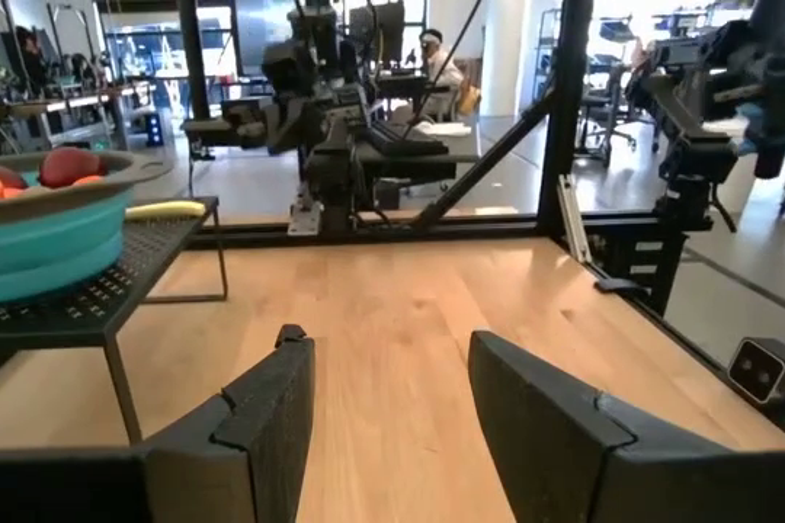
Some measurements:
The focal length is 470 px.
Tell me whether the blue bowl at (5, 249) sits left of the fingers. (Y/N)
Y.
Is the gripper going to be short of the blue bowl even after moving 40 centimetres in the direction it points? (Y/N)
N.
